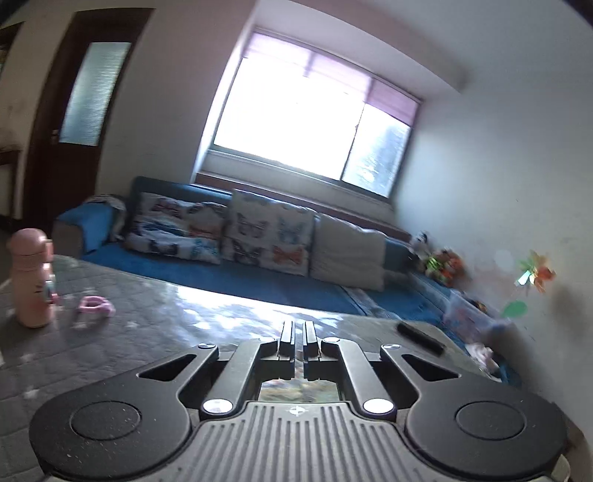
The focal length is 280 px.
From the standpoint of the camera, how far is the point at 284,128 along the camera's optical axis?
2573 millimetres

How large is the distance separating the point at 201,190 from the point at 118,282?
1392 mm

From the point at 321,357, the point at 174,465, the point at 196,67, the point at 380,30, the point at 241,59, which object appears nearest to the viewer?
the point at 174,465

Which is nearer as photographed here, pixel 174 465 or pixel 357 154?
pixel 174 465

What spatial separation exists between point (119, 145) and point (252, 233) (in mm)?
1244

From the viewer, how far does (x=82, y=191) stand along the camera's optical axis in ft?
5.548

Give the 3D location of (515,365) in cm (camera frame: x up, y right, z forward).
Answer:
(-66.8, 137.4, 125.3)

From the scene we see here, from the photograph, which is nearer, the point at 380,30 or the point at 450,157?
the point at 380,30

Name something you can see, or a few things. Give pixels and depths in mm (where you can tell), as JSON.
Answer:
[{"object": "bright window", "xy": [315, 122]}, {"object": "table", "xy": [148, 334], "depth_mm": 414}]

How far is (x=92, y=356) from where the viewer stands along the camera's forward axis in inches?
12.17

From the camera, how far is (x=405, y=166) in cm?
288.8

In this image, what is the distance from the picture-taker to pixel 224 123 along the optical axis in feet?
7.916

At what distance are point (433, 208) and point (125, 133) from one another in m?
2.721

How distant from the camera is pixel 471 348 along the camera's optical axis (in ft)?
4.472

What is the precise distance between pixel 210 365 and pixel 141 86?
2.211 m

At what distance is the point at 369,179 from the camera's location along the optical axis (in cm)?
296.6

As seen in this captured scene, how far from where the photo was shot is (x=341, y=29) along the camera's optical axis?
1.830m

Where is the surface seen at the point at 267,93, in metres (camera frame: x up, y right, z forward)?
(1.673, -0.313, 2.394)
